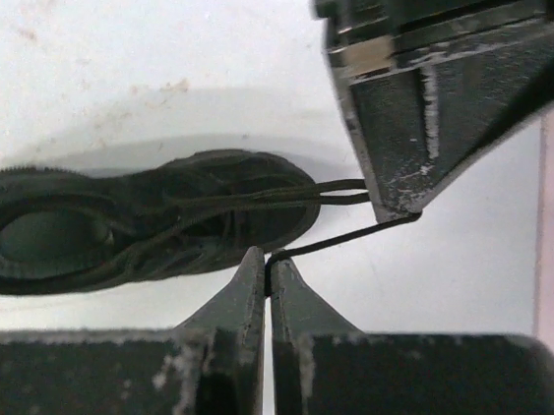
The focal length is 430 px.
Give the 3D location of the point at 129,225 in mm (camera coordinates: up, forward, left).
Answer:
(-11, 261, 92)

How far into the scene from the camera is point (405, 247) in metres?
0.476

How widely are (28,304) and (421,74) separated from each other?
1.172 feet

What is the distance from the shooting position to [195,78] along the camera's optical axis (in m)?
0.367

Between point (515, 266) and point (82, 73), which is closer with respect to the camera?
point (82, 73)

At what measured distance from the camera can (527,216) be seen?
0.541 meters

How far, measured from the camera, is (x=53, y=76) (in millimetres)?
328

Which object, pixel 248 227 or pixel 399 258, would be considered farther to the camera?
pixel 399 258

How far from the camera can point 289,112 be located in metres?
0.404

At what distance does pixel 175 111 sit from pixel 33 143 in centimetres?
11.5

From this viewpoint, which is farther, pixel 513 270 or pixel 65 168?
pixel 513 270

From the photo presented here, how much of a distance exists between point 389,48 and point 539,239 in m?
0.574

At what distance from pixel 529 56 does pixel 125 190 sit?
237 mm

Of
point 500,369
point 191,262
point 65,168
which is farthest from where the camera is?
point 65,168

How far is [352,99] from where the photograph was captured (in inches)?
4.50

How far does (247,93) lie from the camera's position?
1.268 ft

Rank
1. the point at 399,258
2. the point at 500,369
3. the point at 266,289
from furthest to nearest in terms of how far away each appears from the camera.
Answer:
the point at 399,258 → the point at 266,289 → the point at 500,369

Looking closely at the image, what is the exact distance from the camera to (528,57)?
4.33 inches

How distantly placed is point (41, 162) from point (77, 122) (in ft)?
0.140

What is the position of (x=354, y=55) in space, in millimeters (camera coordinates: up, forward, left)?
(30, 84, -15)

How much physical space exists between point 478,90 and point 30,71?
32.8 cm

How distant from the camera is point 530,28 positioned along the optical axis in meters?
0.092

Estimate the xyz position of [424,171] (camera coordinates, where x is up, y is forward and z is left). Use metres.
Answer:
(0.012, 0.144, -0.050)
